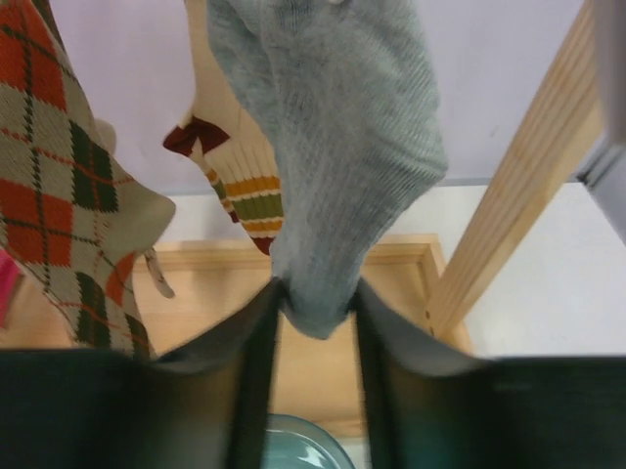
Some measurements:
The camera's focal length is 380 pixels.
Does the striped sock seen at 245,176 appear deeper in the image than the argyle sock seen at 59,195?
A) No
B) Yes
B
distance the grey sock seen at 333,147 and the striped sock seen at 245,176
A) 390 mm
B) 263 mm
B
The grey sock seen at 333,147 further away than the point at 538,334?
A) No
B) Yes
A
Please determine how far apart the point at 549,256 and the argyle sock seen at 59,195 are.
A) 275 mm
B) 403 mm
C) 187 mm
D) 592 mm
D
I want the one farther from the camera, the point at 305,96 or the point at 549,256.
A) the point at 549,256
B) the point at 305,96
A
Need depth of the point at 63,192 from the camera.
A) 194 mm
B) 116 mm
A
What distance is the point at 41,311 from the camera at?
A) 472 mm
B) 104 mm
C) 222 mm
A
